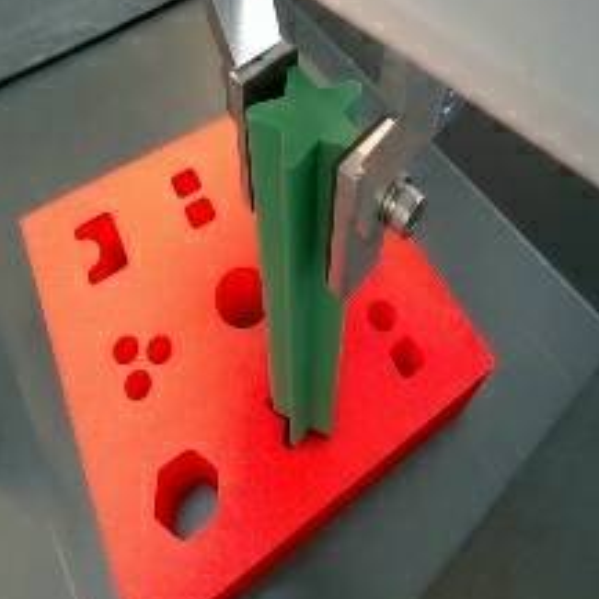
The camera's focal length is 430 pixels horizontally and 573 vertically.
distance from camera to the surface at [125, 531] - 8.4in
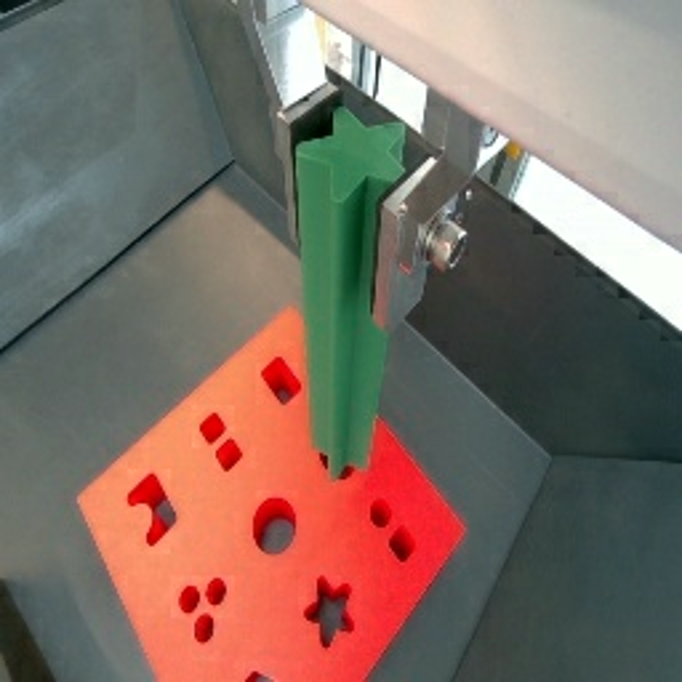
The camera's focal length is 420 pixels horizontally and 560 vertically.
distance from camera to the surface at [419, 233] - 4.1in
